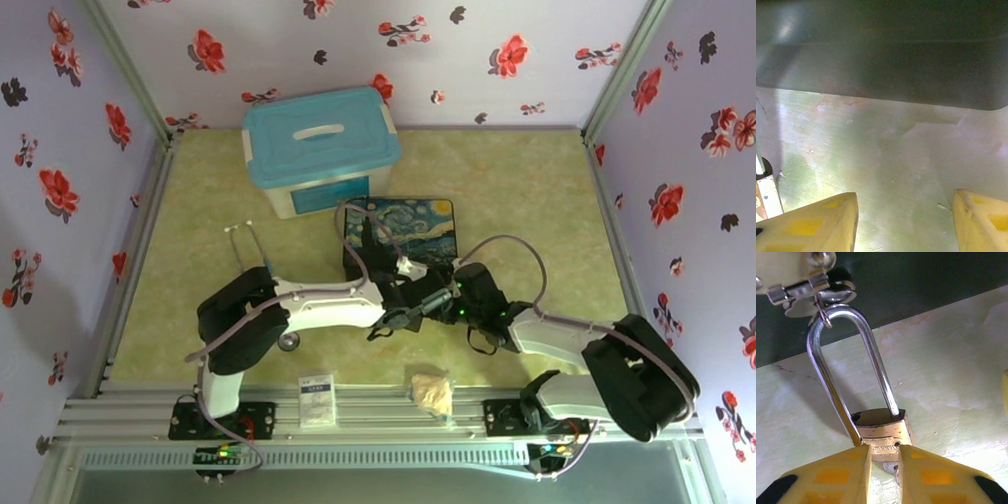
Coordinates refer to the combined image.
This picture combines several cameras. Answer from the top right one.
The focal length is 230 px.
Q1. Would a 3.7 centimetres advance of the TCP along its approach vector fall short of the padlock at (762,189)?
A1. no

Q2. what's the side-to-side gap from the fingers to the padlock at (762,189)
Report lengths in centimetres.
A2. Roughly 7.1 centimetres to the left for the padlock at (762,189).

